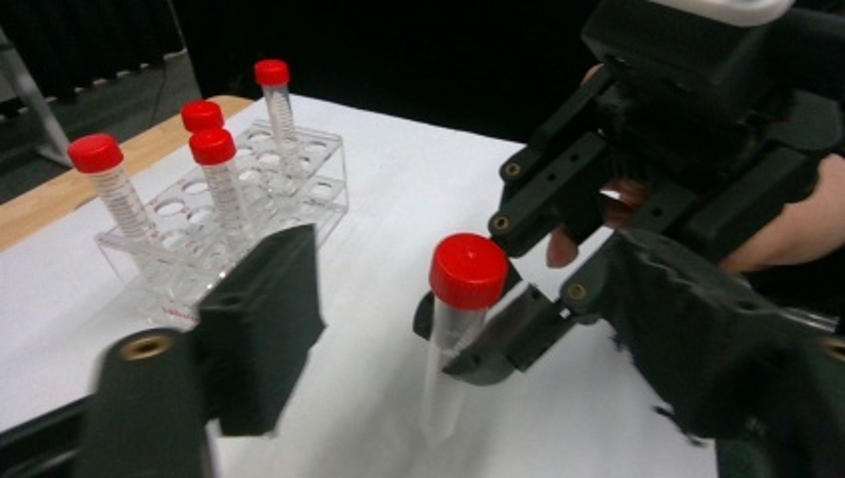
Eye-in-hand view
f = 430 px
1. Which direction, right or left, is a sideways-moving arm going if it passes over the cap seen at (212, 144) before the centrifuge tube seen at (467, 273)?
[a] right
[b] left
[a]
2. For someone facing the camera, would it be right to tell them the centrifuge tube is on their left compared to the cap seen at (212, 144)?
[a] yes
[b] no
[a]
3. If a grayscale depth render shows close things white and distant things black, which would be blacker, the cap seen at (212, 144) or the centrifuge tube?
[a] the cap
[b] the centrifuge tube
[a]
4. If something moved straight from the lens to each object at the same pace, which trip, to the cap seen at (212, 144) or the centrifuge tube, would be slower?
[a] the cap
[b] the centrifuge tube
[a]
